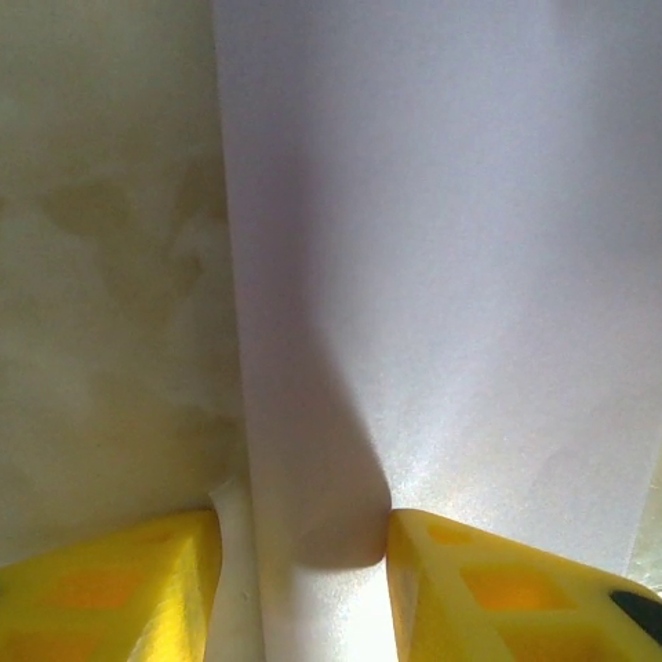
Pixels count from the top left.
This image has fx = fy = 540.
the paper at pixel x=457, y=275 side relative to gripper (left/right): Right
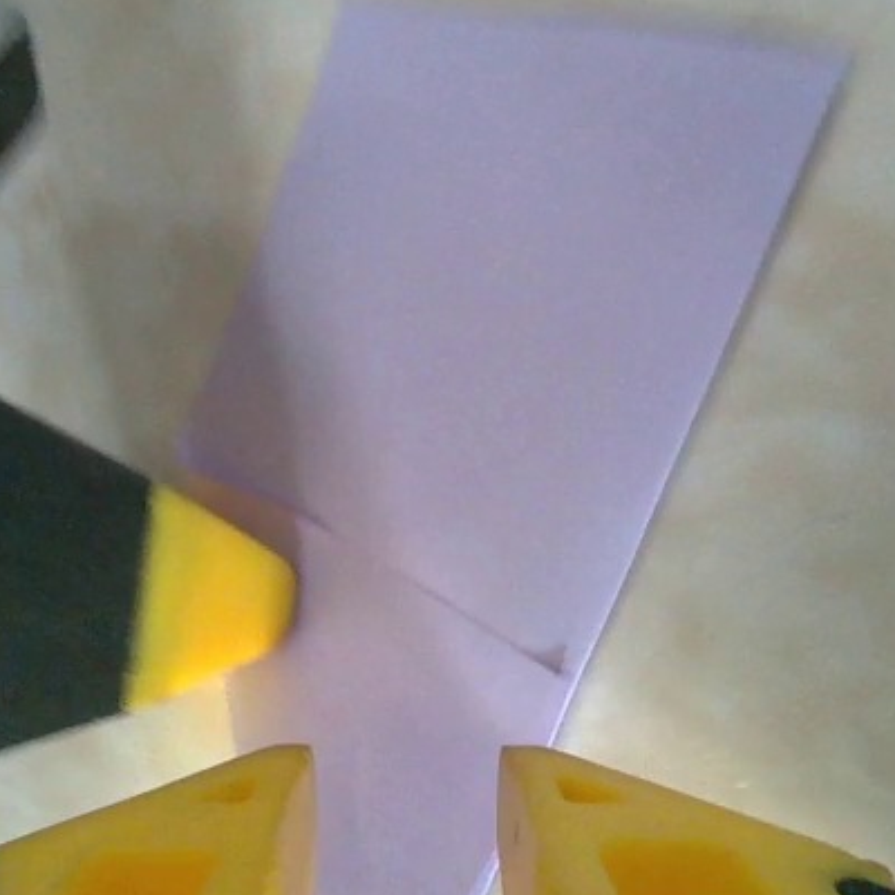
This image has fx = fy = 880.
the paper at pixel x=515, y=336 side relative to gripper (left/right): Right
